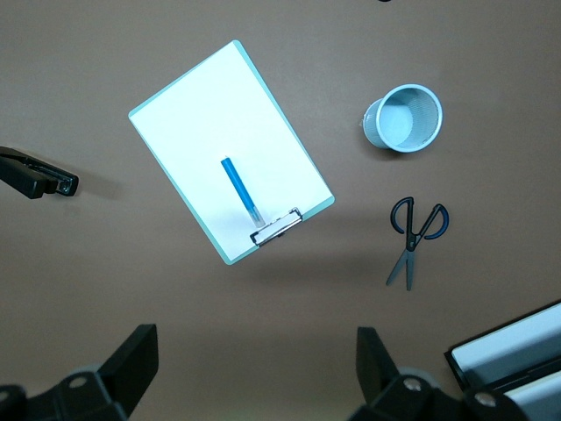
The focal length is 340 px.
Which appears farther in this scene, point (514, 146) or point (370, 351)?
point (514, 146)

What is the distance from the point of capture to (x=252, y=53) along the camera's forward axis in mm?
544

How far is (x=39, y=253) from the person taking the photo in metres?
0.611

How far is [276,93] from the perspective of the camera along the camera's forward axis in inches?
21.76

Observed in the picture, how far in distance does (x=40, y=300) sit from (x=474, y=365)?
31.41 inches

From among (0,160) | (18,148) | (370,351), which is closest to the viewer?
(370,351)

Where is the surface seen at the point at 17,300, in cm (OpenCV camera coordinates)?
(-49.6, 16.5, 62.7)

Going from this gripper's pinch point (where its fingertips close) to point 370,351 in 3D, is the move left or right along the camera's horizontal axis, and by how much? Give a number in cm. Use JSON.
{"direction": "right", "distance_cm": 4.3}

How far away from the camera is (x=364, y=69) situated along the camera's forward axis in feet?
1.777

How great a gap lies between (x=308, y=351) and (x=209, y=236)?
0.280 meters

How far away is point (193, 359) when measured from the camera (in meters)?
0.635

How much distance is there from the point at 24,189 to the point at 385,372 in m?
0.585

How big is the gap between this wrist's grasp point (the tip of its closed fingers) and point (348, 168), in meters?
0.442

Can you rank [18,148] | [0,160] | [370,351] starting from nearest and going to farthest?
[370,351]
[0,160]
[18,148]

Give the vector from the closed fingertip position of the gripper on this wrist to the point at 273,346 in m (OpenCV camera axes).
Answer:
(-0.005, 0.187, 0.461)

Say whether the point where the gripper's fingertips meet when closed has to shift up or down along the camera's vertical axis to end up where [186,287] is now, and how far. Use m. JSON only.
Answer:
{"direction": "down", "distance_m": 0.076}

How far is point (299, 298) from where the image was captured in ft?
1.995

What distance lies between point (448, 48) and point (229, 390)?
27.94 inches

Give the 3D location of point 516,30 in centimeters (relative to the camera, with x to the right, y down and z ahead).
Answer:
(36.4, -28.3, 52.3)

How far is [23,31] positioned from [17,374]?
24.63 inches

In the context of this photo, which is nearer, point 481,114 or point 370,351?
point 370,351

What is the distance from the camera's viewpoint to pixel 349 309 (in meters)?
0.608

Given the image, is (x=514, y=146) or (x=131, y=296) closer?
(x=514, y=146)

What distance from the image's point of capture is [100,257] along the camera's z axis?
609 mm

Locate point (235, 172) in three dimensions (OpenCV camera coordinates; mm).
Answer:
(-78, -66, 562)

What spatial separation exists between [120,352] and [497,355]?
66.8 cm

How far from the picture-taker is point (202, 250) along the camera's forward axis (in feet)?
1.968
